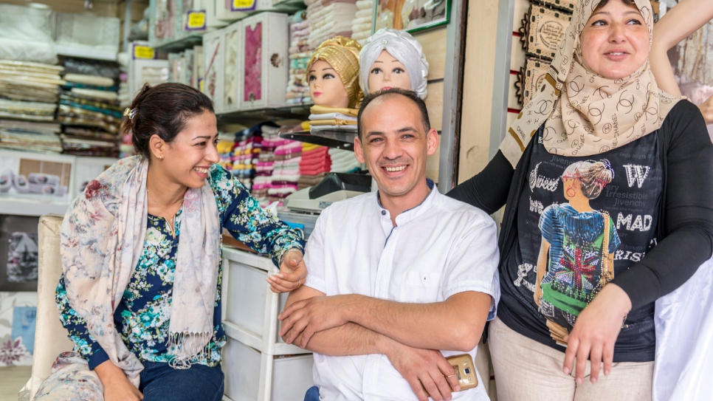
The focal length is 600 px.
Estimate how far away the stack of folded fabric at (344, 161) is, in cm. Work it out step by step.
Opposite edges: (330, 166), (361, 166)
Physical size ≈ 15.3 cm
Size in pixels = 361 − 330 = 31 px
Distance from the camera = focal length × physical size ÷ size in pixels = 600 × 15.3 ÷ 31 = 296.1 cm
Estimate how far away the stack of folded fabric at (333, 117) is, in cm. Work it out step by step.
Opposite edges: (308, 117), (357, 120)
Physical size ≈ 19.3 cm
Size in pixels = √((357 − 308)² + (120 − 117)²) = 49 px
Distance from the camera = focal length × physical size ÷ size in pixels = 600 × 19.3 ÷ 49 = 236.3 cm
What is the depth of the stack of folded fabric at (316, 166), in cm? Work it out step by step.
Opposite edges: (305, 142), (305, 187)
Physical size ≈ 24.7 cm
Size in pixels = 187 − 142 = 45 px
Distance from the camera = focal length × physical size ÷ size in pixels = 600 × 24.7 ÷ 45 = 329.3 cm
